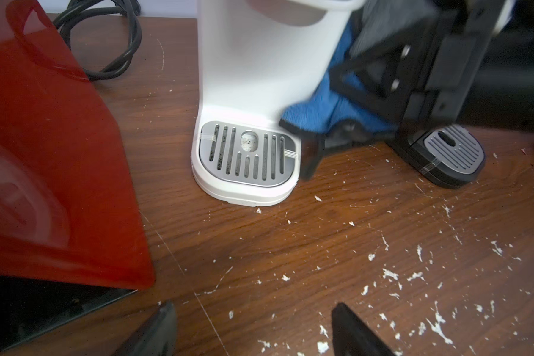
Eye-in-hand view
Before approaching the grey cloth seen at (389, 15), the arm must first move 11 cm to the right and 13 cm up.
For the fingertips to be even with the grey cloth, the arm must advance 13 cm.
